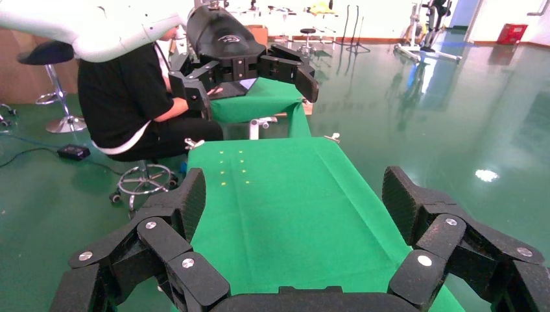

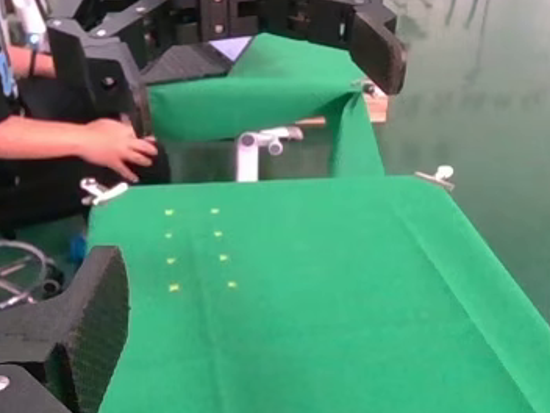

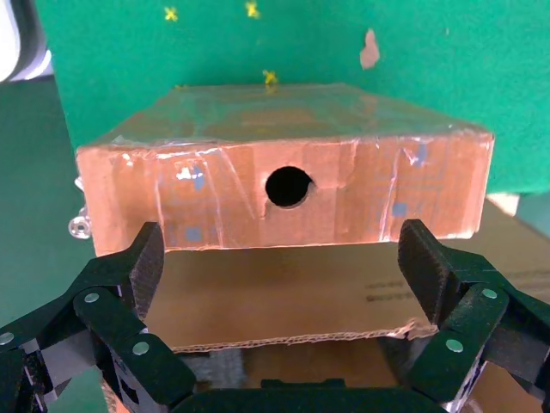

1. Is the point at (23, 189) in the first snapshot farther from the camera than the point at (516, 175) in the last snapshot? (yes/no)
Yes.
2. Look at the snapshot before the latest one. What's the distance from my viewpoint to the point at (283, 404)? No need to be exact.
72 cm.
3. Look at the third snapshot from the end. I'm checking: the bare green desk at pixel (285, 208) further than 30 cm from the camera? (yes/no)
Yes.
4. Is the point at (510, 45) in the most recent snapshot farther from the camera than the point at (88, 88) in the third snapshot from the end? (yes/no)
No.
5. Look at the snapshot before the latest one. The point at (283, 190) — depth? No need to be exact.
112 cm.
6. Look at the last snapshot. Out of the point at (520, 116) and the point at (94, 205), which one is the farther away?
The point at (520, 116).
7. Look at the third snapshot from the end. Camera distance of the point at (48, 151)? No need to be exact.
198 cm.
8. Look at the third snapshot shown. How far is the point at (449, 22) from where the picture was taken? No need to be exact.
36 cm.
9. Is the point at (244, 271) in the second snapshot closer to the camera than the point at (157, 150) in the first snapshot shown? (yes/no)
Yes.
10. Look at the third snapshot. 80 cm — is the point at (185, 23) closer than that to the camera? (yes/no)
Yes.
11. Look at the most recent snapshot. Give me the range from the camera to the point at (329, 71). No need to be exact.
36 cm.
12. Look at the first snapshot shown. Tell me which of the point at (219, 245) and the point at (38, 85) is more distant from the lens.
The point at (38, 85).
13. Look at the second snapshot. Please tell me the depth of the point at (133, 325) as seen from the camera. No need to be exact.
82 cm.
